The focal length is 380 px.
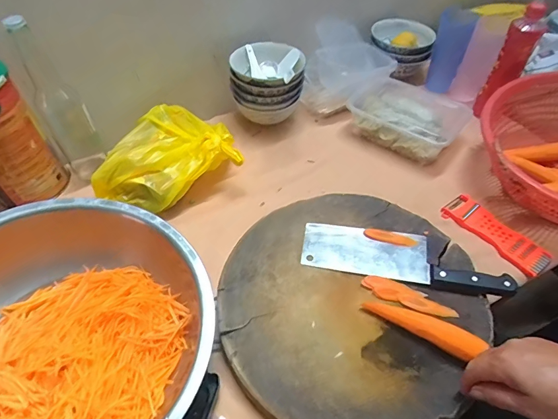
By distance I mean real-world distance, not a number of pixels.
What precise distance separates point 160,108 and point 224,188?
20.9 centimetres

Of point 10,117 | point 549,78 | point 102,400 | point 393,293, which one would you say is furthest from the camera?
point 549,78

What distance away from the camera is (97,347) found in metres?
0.461

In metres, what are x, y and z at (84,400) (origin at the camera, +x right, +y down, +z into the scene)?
(-0.217, 0.214, 0.422)

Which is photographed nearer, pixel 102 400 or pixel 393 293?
pixel 102 400

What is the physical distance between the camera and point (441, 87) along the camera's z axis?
1046mm

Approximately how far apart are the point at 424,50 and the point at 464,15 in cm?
9.6

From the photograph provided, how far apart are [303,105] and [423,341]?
23.26 inches

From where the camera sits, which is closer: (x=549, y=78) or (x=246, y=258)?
(x=246, y=258)

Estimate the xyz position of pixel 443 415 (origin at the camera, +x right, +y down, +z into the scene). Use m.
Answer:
(0.185, 0.232, 0.426)

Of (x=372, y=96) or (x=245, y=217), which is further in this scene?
(x=372, y=96)

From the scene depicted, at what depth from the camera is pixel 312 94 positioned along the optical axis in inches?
32.61

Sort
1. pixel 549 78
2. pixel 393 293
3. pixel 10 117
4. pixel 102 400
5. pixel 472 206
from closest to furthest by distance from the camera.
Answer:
pixel 102 400, pixel 393 293, pixel 10 117, pixel 472 206, pixel 549 78

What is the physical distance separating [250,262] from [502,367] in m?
0.340

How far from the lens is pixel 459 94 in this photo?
102.3 centimetres

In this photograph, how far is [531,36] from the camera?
757 millimetres

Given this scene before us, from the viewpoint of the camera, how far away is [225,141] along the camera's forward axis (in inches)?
25.89

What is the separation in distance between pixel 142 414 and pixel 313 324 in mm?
228

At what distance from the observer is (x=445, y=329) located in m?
0.460

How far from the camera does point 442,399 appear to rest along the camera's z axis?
43.5 centimetres

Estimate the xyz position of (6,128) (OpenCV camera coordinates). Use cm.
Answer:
(-41.8, -12.4, 57.9)

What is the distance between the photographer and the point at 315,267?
552 mm

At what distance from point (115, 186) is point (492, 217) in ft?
2.106
